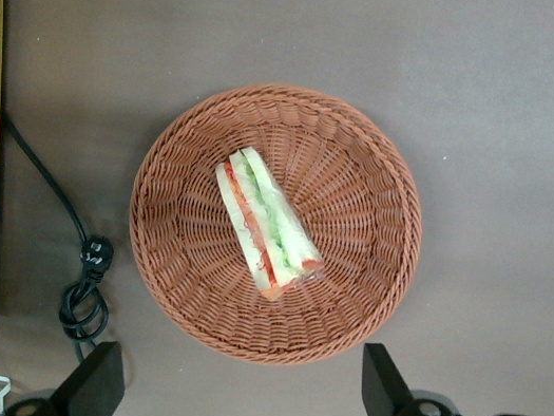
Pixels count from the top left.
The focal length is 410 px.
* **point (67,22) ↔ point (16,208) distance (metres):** 0.224
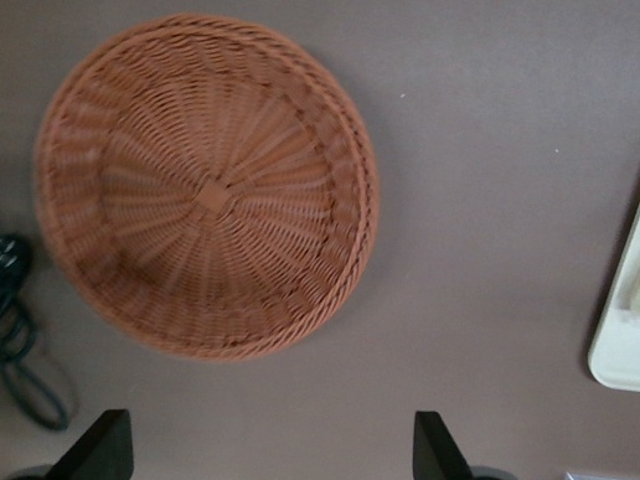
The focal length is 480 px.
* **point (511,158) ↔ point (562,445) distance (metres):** 0.329
